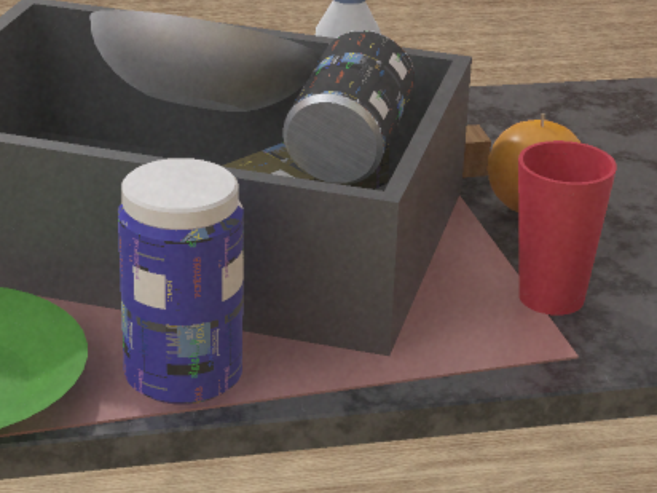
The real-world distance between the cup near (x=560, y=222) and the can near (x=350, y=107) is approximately 16.7 centimeters.
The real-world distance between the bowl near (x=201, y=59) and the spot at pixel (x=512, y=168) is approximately 27.4 centimeters.
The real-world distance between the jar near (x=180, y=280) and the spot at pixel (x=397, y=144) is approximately 35.9 centimeters.
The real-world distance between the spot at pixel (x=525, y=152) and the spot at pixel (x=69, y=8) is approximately 42.2 centimeters.
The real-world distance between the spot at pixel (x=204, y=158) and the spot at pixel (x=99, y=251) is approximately 24.7 centimeters.
